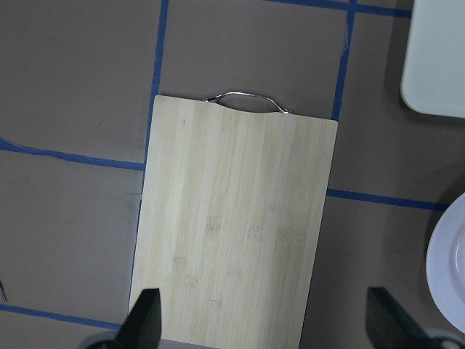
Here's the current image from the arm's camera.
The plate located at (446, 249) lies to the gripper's right.
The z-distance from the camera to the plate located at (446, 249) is 42.8 cm.
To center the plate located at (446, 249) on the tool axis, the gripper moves 25.8 cm right and 6.4 cm down.
